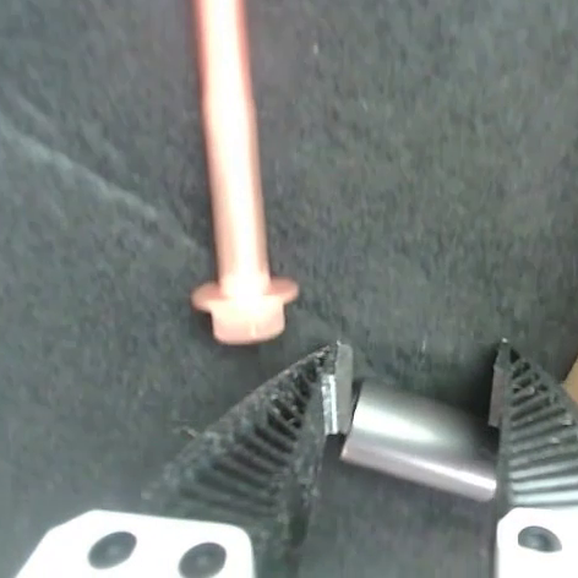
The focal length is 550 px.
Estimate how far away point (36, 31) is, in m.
0.125
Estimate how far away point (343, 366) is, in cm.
12.5
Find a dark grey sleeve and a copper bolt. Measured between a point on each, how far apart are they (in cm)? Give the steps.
Dark grey sleeve: pixel (415, 442), depth ≈ 13.0 cm
Copper bolt: pixel (233, 163), depth ≈ 12.4 cm
Difference in the image plane ≈ 7.6 cm
Depth difference = 13.0 − 12.4 = 0.6 cm
Total distance = √(difference in the image plane² + depth difference²) = √(7.6² + 0.6²) = 7.6 cm
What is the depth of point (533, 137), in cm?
12.8
